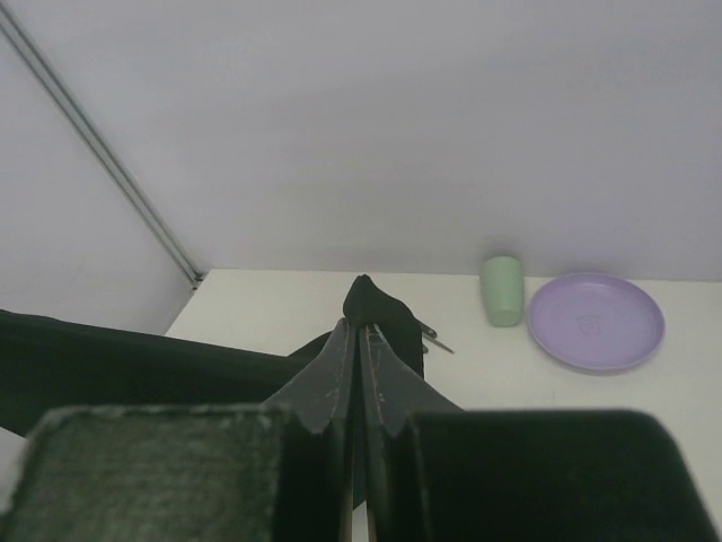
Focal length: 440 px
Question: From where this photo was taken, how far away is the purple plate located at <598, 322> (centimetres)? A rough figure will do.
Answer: 72

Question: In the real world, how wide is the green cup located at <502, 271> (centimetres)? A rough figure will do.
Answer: 7

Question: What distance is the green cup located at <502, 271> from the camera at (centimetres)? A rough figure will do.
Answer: 78

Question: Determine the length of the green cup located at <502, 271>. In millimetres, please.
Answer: 125

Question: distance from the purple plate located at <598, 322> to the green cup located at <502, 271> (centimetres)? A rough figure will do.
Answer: 17

